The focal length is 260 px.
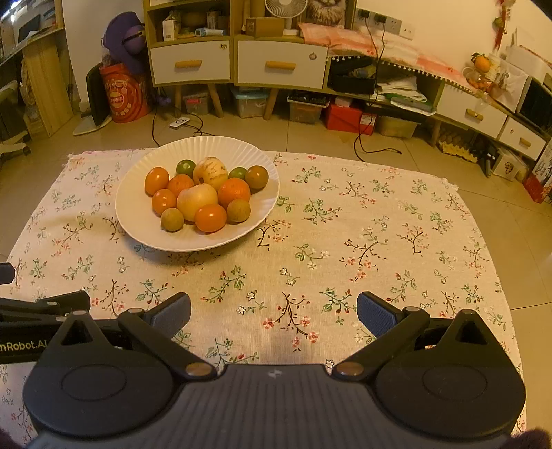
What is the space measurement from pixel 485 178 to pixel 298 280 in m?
1.402

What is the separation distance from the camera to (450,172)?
0.986 metres

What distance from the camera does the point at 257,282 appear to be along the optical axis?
0.261 meters

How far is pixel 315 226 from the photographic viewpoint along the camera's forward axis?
0.313 metres

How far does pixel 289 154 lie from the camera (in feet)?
1.330

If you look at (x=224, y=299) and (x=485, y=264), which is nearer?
(x=224, y=299)

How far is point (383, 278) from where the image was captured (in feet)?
0.891

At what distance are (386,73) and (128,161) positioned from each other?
42.36 inches

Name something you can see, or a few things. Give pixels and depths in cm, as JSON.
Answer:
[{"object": "floral cloth", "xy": [380, 225], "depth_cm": 32.1}, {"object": "white ribbed plate", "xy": [131, 214], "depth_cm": 27.1}]

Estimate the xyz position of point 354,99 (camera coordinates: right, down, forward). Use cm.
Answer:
(37.0, -61.9, 101.6)

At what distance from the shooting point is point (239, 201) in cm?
27.1

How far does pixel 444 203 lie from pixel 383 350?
1.350 feet

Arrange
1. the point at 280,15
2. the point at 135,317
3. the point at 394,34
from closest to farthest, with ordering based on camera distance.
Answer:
the point at 135,317 → the point at 280,15 → the point at 394,34

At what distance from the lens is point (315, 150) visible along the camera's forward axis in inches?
38.59

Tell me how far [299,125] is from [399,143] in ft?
1.624

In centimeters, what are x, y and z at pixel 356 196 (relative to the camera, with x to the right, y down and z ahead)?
(11.9, -5.5, 35.2)

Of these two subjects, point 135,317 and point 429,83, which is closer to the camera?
point 135,317

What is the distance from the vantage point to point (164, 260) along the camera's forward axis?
0.916 feet
